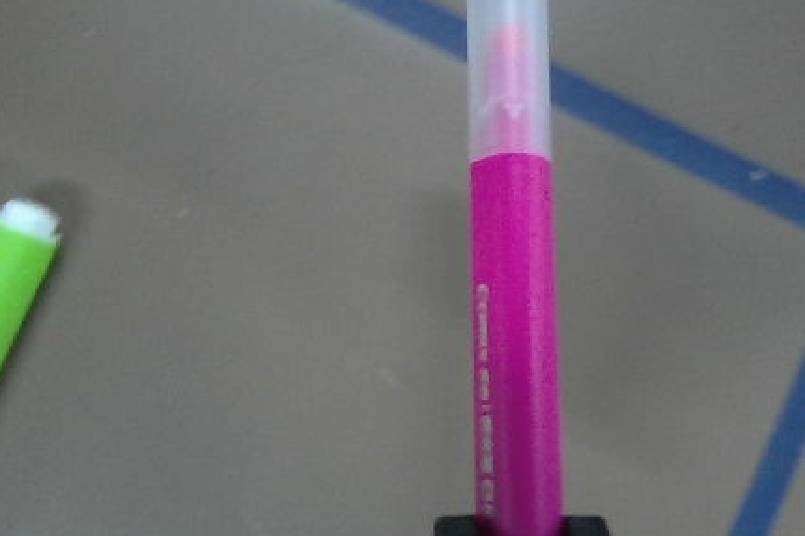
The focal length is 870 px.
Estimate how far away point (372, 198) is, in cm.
21.3
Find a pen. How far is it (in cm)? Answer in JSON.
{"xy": [516, 378], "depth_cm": 14.8}
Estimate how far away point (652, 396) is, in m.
0.217
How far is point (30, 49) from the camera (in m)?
0.209
